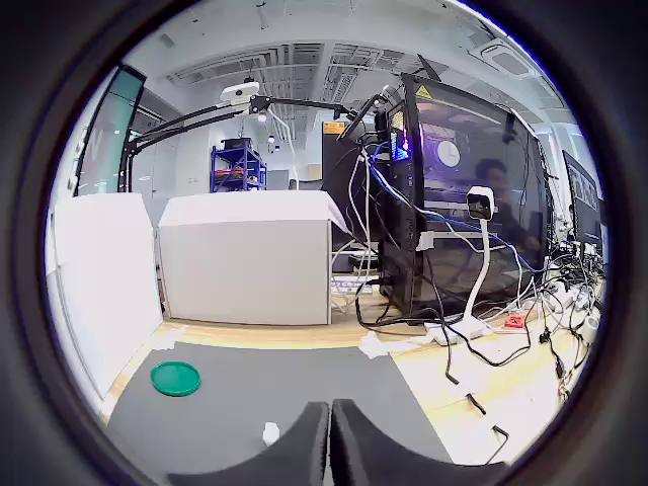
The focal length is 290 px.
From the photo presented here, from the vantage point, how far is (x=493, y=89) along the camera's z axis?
255.6 centimetres

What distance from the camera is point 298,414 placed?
265mm

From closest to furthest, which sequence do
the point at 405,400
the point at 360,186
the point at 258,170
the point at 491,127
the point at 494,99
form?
the point at 405,400 → the point at 491,127 → the point at 360,186 → the point at 494,99 → the point at 258,170

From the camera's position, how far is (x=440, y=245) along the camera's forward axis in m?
0.484

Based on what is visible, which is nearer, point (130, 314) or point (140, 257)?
point (130, 314)

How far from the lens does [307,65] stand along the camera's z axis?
9.585 feet

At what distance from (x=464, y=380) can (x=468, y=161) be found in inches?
15.36

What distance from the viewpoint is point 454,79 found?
279.1cm

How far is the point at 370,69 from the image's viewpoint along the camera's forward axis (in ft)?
9.450

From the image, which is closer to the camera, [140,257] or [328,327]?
[140,257]

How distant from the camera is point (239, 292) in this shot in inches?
19.61

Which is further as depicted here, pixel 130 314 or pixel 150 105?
pixel 150 105

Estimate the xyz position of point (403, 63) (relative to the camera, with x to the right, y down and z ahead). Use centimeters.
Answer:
(98.6, -243.1, 266.2)

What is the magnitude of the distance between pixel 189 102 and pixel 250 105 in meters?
4.182

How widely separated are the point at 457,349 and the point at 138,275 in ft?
1.829

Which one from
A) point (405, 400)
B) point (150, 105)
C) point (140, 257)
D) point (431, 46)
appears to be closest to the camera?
point (405, 400)

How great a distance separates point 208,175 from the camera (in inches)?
163.90

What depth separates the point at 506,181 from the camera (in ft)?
1.549

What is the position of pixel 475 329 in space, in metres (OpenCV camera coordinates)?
(0.258, 0.137, 0.413)

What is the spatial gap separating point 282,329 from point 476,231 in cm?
41.2

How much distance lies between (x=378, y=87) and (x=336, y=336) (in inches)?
159.69

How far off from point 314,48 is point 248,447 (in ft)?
11.384

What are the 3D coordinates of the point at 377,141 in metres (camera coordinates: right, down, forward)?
(0.110, -0.243, 0.585)
